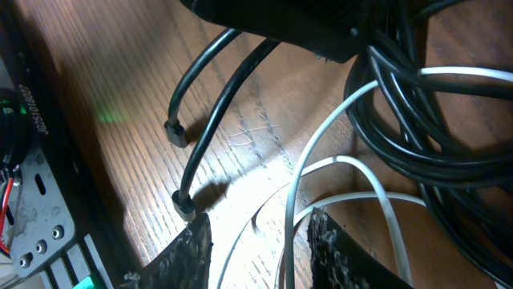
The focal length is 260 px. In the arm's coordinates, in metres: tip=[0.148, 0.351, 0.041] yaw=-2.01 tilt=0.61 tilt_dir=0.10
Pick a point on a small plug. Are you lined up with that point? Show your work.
Small plug: at (175, 131)
Spot straight below the gripper: (285, 215)
Error right in the picture ≈ -0.062 m
Error up in the picture ≈ 0.047 m
Picture right, in the arm's axes = (cos(yaw), sin(yaw)) = (cos(-2.01), sin(-2.01)) = (-0.425, -0.905)
Picture up, in the arm's axes = (-sin(yaw), cos(yaw)) = (0.905, -0.425)
Move = error right × picture right + error up × picture up = -0.062 × (-0.425, -0.905) + 0.047 × (0.905, -0.425) = (0.069, 0.036) m
New position = tip + move = (0.148, 0.351) + (0.069, 0.036) = (0.217, 0.387) m
Distance to move = √(0.069² + 0.036²) = 0.078 m
Lined up (within 0.02 m)? 0.078 ≥ 0.02, so no
